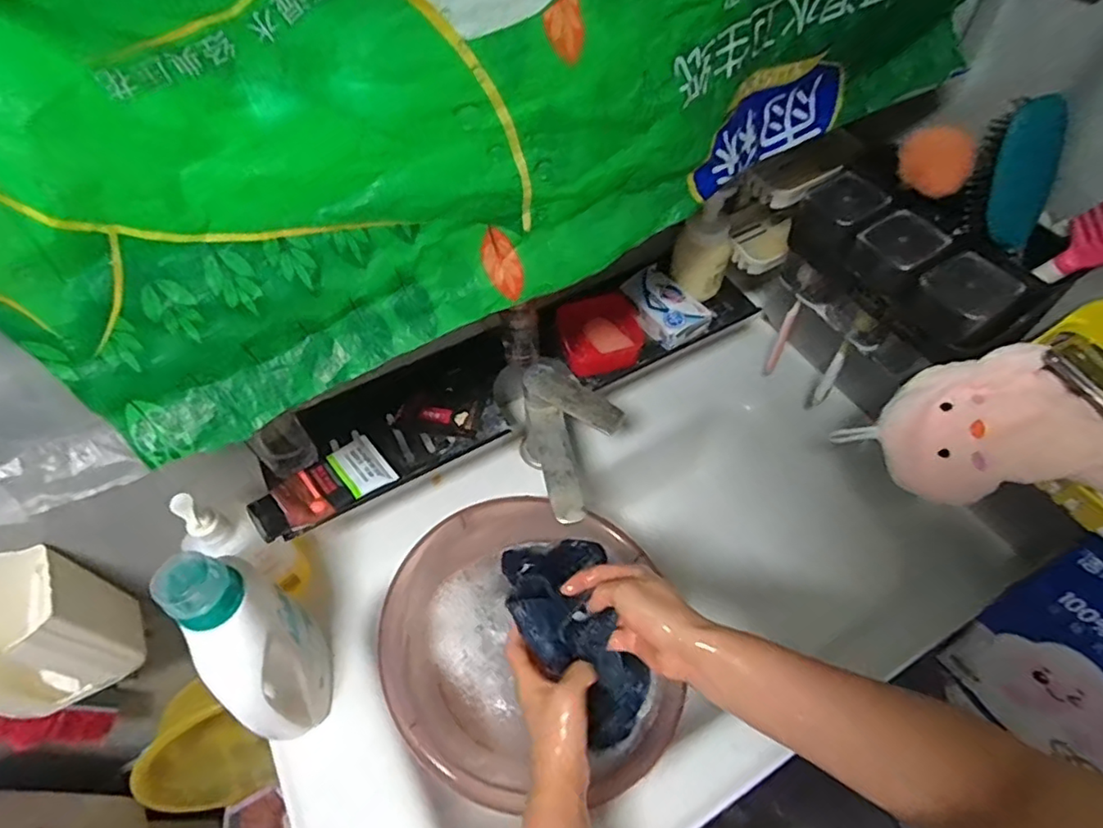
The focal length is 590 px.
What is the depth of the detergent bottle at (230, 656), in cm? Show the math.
Opposite edges: (174, 555), (319, 724)
Physical size ~ 19.8 cm
Apparent size = sqrt((319 - 174)**2 + (724 - 555)**2) = 223 px
Depth = focal length * physical size / apparent size = 590 * 19.8 / 223 = 52.4 cm
